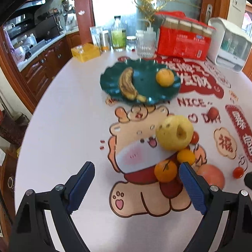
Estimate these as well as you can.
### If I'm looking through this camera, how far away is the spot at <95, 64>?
Looks like 45.2 cm.

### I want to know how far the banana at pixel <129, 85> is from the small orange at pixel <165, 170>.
The distance is about 21.4 cm.

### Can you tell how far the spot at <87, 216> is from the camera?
Depth: 16.4 cm.

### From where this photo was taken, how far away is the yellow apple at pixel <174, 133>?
I'd say 18.9 cm.

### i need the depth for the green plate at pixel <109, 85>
I'd estimate 32.7 cm.

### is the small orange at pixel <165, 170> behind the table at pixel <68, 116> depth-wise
No.

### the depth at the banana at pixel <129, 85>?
28.8 cm, roughly.

